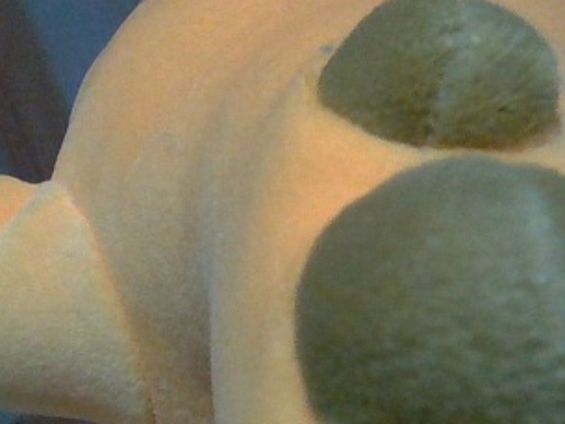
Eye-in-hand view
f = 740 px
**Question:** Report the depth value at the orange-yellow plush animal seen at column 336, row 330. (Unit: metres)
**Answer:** 0.048m

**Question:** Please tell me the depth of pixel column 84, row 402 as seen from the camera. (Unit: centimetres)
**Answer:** 11.4cm

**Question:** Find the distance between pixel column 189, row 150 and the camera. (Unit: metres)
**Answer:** 0.098m

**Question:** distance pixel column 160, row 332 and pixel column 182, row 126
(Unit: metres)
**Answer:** 0.029m

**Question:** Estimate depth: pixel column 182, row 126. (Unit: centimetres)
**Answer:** 10.2cm

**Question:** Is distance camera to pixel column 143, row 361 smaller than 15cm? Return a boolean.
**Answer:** true

